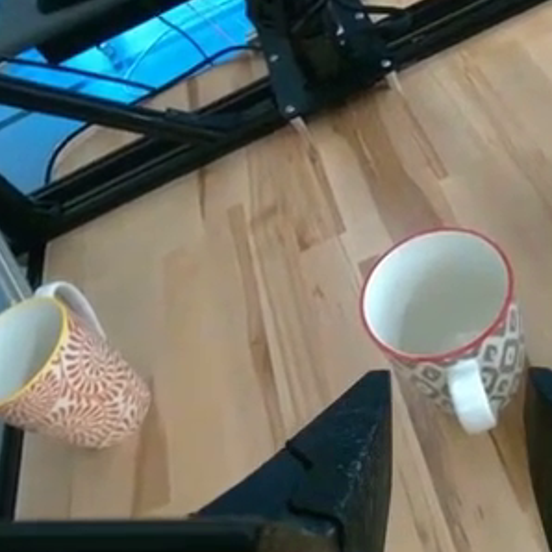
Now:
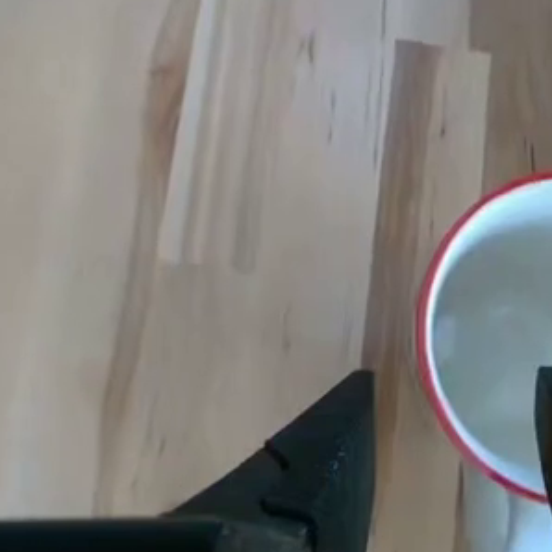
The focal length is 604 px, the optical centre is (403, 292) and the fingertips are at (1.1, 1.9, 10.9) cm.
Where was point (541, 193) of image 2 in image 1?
[404, 257]
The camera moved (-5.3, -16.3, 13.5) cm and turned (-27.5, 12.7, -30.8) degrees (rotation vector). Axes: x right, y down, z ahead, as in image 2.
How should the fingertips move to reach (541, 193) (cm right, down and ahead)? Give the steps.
Same point in image 1: (404, 257)
Lens distortion: small
With the camera's turn undone = (404, 257) rotated by (27.5, -12.7, 30.8) degrees = (370, -91)
Shift in y = -91 − 193 = -284 px
Pixels from centre = -91 − 292 = -383 px
Depth = (focal length × move down − pixels from centre × move ahead) / shift = (604 × (-16.3) − (-383) × 13.5) / (-284) = (-9845.2 − (-5170.5)) / (-284) = -4674.7 / (-284) = 16.5 cm
Right of the camera = (x − centre x) × depth / focal length = (541 − 403) × 16.5 / 604 = 3.8 cm
Down from the camera = (y − centre y) × depth / focal length = (193 − 292) × 16.5 / 604 = -2.7 cm
Offset = (right, down, depth) − fingertips = (3.8, -2.7, 16.5) − (1.1, 1.9, 10.9) = (2.7, -4.6, 5.6) cm
If I closed now, would that point be between the fingertips? no
